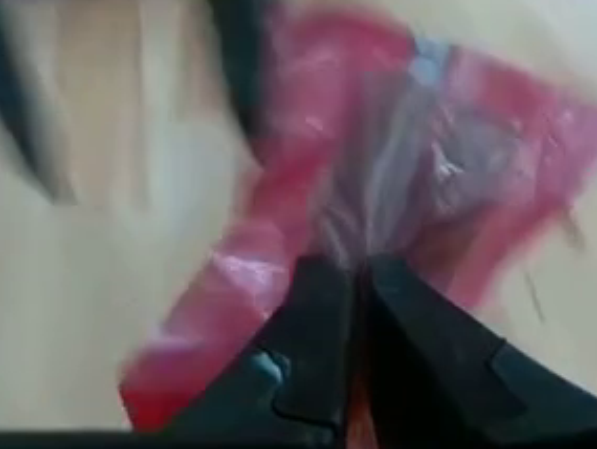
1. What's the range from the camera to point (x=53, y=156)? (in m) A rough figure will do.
about 0.30 meters
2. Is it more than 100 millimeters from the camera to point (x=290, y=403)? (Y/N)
N
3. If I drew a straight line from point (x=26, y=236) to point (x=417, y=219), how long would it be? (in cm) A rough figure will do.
about 21 centimeters
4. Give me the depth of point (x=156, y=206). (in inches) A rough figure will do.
about 11 inches
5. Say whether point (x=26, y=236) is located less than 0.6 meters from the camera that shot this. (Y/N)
Y
